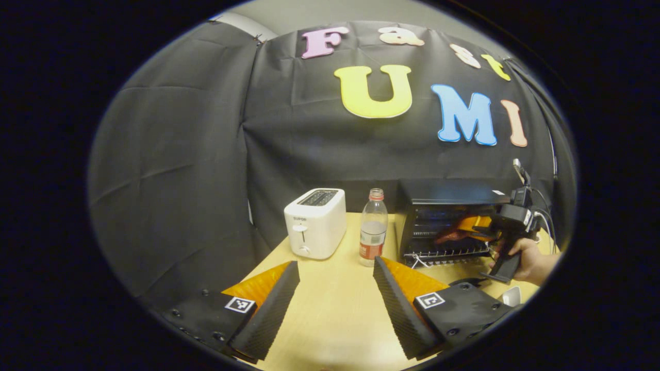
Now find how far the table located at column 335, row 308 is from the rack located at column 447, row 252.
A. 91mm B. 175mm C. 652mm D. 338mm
D
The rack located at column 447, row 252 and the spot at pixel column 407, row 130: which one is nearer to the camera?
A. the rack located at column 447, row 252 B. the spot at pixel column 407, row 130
A
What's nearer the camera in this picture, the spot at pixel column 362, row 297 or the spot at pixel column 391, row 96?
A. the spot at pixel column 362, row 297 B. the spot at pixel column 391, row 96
A
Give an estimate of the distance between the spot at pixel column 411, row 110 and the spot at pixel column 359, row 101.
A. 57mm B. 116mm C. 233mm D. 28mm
C
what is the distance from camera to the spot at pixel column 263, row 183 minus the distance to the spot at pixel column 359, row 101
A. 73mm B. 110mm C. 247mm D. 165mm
D
